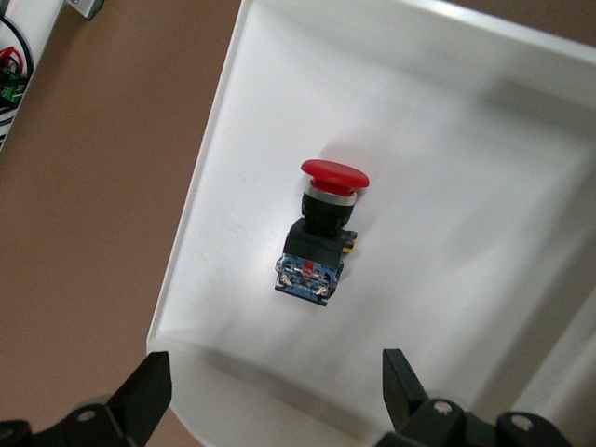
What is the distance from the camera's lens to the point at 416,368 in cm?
24.1

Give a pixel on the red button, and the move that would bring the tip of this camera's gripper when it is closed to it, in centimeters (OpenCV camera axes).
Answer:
(321, 238), offset (2.3, -5.2, 4.0)

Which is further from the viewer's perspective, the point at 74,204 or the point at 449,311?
the point at 74,204

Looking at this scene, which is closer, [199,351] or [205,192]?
[205,192]

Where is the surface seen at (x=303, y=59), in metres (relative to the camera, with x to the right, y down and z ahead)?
(0.002, -0.098, 0.212)

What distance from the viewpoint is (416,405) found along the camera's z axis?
11.2 cm

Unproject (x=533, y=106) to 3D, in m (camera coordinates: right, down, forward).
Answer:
(0.126, -0.064, 0.193)

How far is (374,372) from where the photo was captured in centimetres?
25.1

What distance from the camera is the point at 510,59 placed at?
0.185 metres

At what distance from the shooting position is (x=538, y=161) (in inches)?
7.78

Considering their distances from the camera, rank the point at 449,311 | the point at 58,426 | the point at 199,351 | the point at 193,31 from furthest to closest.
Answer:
the point at 193,31, the point at 199,351, the point at 449,311, the point at 58,426

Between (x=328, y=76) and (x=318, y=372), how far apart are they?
200 millimetres

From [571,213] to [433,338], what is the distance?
10.9cm

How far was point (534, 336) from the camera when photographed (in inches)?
8.61

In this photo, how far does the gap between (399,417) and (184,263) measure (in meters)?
0.186

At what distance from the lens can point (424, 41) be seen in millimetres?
194

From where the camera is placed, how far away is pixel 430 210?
0.710 ft

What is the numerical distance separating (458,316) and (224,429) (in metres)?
0.170
